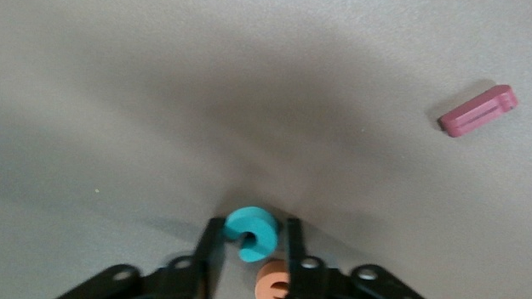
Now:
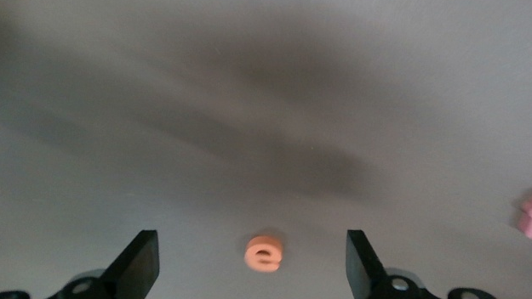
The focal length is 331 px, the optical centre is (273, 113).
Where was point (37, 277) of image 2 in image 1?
out of view
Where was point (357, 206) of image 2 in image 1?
[419, 224]
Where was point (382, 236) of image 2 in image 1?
[449, 271]
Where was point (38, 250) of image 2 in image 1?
out of view
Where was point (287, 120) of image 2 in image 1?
[330, 87]
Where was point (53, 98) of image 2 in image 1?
out of view
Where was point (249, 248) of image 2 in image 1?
[261, 279]
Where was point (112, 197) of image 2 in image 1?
[69, 194]
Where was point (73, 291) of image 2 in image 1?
on the gripper
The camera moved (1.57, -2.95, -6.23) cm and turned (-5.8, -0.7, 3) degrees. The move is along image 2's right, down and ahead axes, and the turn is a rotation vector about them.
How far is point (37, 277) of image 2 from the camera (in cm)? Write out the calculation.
Match in image 1: out of view, so can't triangulate
Depth ~ 25.5 cm
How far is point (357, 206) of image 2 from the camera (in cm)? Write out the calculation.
Match in image 1: (419, 224)
Lens distortion: small
Corrected for the turn = (419, 224) rotated by (5.8, 0.7, -3) degrees = (424, 181)
Shift in x = 424 - 357 = 67 px
Pixels from centre = 424 - 273 = 151 px
Depth = (focal length * move right - pixels from centre * move ahead) / shift = (331 * 1.57 - 151 * (-6.23)) / 67 = (519.67 - (-940.73)) / 67 = 1460.4 / 67 = 21.8 cm
